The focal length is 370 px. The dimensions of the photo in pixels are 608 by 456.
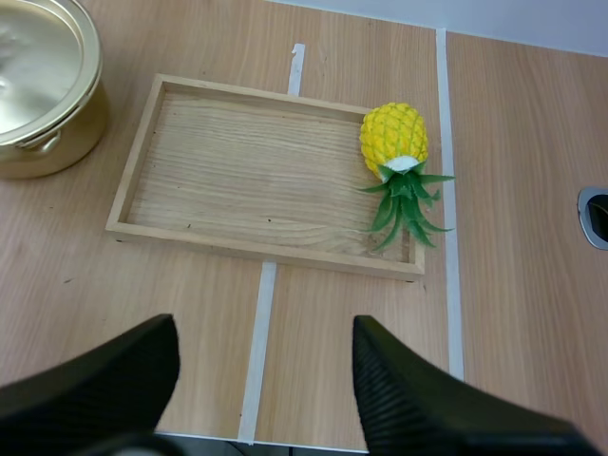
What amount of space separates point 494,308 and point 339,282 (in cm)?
14.2

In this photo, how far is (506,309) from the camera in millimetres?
329

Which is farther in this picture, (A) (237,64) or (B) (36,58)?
(A) (237,64)

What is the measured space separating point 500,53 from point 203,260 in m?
0.414

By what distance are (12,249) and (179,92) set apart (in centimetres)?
19.8

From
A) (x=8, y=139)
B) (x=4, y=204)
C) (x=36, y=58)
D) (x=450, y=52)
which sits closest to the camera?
(x=8, y=139)

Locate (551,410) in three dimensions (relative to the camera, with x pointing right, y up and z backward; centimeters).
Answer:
(20.5, -15.0, -30.5)

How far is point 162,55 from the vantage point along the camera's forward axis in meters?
0.382

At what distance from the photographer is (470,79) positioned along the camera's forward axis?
0.415 metres

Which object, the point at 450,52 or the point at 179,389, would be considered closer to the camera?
the point at 179,389

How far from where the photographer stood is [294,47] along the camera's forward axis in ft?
1.323

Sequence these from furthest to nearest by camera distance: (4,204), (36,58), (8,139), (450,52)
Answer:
(450,52) → (4,204) → (36,58) → (8,139)

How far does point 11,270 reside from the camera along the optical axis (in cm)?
29.5

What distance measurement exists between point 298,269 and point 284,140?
125 mm

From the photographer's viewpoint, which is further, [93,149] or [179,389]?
[93,149]

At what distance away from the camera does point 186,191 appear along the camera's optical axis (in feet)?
1.064

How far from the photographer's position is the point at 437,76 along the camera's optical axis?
16.19 inches

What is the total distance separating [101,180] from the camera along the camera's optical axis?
1.077ft

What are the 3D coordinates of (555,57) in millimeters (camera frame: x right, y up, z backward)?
(301, 211, -441)

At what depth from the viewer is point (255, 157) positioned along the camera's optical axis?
0.343 meters

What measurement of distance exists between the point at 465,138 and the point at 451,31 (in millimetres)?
149

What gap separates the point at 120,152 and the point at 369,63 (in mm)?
276

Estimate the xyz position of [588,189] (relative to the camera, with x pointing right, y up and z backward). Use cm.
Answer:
(29.5, 4.4, -38.1)
